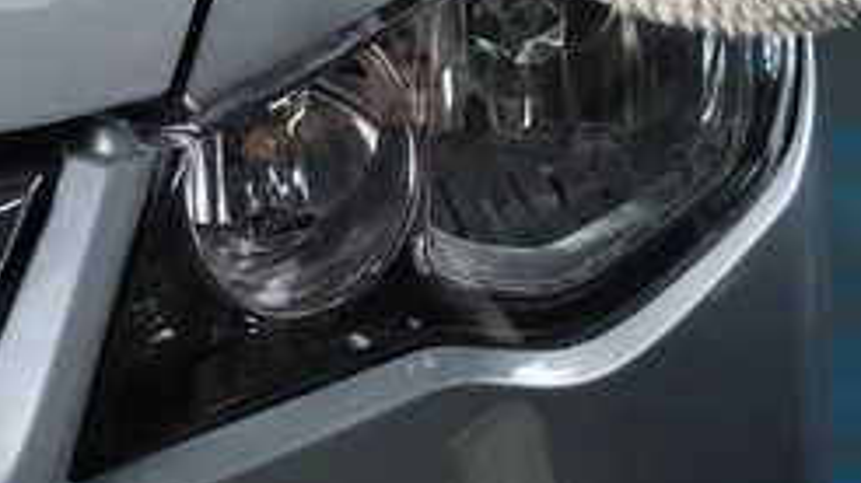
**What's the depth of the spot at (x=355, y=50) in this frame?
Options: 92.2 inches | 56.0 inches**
56.0 inches

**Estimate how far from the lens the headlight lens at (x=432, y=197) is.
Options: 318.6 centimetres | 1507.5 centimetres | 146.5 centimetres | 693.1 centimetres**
146.5 centimetres

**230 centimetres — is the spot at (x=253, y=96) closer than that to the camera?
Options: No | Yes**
Yes

